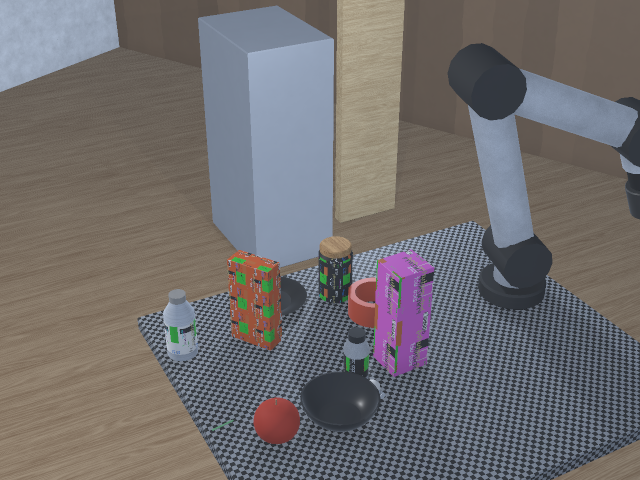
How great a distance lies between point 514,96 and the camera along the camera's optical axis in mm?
1504

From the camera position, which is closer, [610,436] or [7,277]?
[610,436]

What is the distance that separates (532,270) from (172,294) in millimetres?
689

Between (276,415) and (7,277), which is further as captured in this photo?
(7,277)

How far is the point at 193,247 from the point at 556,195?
1529 millimetres

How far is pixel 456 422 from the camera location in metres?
1.47

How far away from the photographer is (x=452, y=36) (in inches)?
158.24

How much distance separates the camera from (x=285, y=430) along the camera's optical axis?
1.39m

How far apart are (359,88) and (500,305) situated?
167.1 cm

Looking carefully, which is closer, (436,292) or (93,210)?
(436,292)

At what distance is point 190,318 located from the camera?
1.57 metres

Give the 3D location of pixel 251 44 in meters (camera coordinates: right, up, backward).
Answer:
(-0.220, 0.628, -2.842)

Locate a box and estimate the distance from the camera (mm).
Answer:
[255,299], 1592 mm

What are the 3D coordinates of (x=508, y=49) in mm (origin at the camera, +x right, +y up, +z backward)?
(829, 838, -3890)

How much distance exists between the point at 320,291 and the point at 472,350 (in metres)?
0.32

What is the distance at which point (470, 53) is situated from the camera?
153.2 cm

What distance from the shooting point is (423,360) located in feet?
5.22

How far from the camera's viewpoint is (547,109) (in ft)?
5.12
